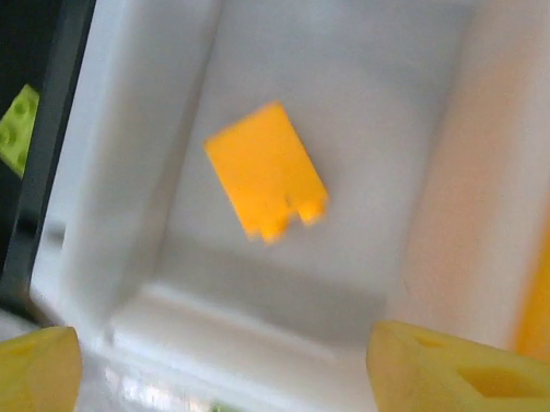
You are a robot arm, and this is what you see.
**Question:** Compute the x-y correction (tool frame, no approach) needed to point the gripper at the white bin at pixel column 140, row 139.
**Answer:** 2.7 centimeters to the left, 2.4 centimeters up

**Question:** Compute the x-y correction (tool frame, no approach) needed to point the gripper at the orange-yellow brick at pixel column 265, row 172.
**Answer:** 1.6 centimeters to the right, 1.1 centimeters up

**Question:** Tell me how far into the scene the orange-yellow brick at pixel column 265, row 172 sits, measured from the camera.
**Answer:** 15.2 centimeters

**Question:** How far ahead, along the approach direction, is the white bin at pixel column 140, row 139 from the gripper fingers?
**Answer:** 6.6 centimeters

